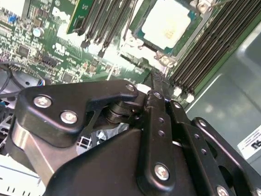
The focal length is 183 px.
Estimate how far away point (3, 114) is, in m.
0.20
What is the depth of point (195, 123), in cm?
11.7
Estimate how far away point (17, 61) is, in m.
0.23
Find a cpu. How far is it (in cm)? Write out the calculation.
Location: (167, 22)
Endpoints: (154, 43), (178, 3)
Apparent size = √((178 - 154)² + (43 - 3)²) = 47 px
Real size ≈ 4.8 cm
Distance from the camera = focal length · real size / apparent size = 183 · 4.8 / 47 = 18.7 cm
